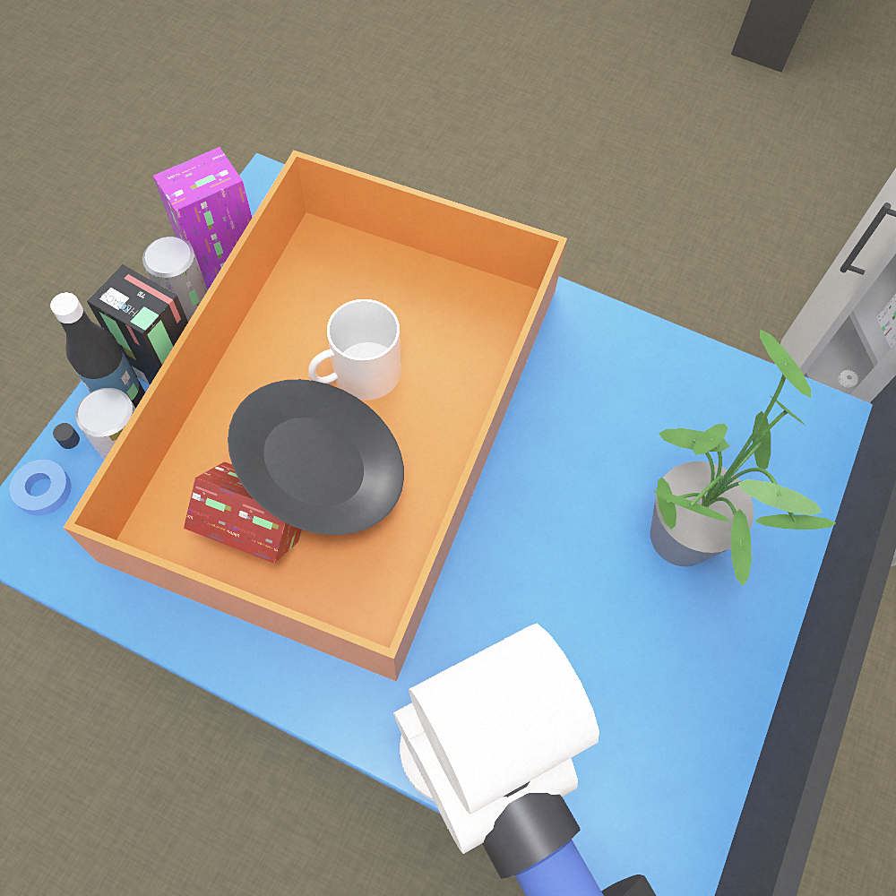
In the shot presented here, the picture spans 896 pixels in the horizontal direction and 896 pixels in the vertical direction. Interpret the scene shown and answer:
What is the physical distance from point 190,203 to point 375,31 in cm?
151.1

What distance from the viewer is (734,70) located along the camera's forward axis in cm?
241.1

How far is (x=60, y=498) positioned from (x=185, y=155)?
1.343 metres

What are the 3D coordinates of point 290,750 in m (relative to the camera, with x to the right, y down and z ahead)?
(-0.283, 0.544, 1.645)

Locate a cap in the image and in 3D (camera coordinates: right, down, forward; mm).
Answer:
(65, 435), at (-492, -16, 1177)

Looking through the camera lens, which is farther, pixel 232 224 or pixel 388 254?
pixel 388 254

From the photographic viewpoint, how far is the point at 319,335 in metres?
1.279

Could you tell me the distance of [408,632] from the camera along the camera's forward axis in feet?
3.328

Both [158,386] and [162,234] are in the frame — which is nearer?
[158,386]

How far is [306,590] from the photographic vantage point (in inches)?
44.13

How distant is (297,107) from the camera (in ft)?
7.584

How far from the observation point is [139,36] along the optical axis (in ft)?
7.889

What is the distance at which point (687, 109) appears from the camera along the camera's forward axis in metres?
2.346

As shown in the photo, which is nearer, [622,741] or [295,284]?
[622,741]

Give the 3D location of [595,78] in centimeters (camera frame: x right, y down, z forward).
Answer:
(38.4, -96.3, 238.5)

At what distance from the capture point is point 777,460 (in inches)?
47.94

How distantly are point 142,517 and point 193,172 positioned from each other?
0.448m

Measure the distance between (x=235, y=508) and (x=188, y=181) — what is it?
1.426 ft
